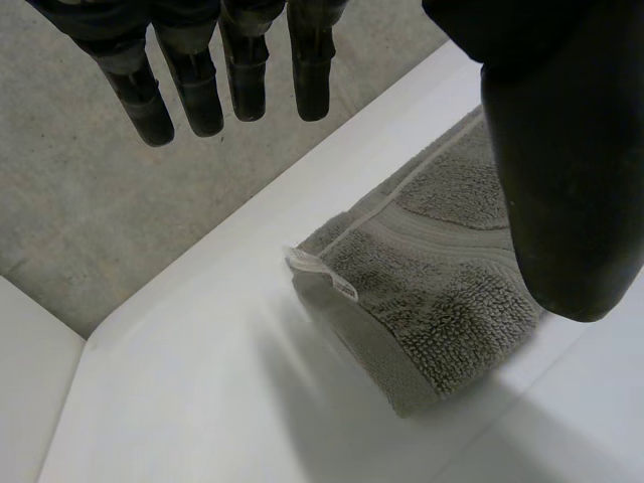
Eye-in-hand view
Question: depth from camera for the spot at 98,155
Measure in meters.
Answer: 0.551 m

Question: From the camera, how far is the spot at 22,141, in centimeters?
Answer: 51.4 cm

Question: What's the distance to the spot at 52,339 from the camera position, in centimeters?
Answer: 52.4 cm

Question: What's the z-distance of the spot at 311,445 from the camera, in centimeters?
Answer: 21.2 cm

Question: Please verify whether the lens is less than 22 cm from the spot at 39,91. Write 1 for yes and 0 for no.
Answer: 0

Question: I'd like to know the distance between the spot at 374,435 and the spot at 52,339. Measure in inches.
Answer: 20.0 in

